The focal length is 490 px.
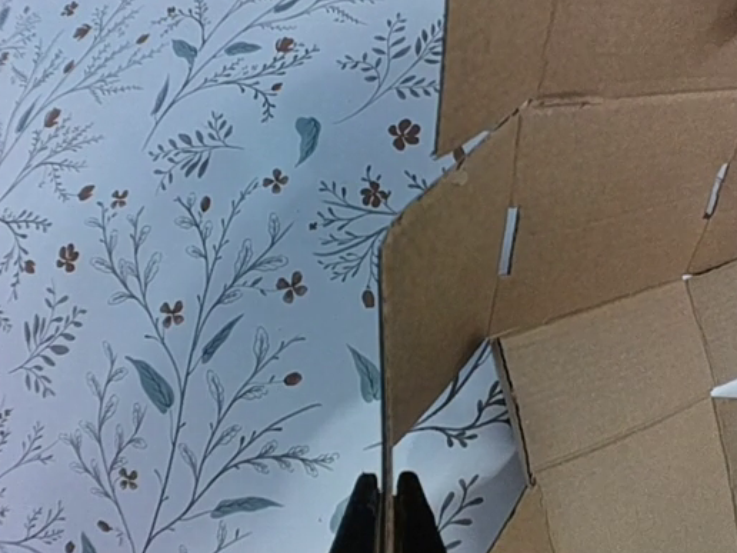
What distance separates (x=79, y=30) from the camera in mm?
283

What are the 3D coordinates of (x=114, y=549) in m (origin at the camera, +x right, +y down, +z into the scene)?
(-0.130, 0.141, 0.201)

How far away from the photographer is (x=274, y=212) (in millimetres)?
232

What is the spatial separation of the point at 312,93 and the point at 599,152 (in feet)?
0.530

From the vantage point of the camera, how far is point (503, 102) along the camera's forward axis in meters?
0.111

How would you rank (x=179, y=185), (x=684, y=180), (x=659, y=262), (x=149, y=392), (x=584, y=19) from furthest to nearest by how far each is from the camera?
1. (x=179, y=185)
2. (x=149, y=392)
3. (x=659, y=262)
4. (x=684, y=180)
5. (x=584, y=19)

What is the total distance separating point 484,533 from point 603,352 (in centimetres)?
9.4

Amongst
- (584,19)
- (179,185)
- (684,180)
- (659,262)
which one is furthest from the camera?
(179,185)

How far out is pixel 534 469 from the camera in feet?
0.591

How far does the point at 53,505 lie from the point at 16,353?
8.8cm

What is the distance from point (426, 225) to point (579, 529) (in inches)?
6.15

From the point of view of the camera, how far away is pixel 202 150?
24.5 centimetres

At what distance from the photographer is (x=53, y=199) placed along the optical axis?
0.819ft

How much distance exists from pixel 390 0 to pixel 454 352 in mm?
211

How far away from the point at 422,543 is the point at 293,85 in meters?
0.236

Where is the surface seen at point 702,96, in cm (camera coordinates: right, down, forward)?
(11.2, -5.9, 12.9)

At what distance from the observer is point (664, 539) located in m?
0.171

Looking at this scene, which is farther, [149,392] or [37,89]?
[37,89]

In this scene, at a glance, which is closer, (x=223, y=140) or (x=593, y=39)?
(x=593, y=39)

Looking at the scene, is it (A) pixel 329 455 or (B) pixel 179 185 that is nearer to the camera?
(A) pixel 329 455

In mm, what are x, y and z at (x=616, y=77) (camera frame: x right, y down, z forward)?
(69, -55, 116)

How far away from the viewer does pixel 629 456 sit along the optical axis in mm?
181

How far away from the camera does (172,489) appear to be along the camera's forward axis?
206mm
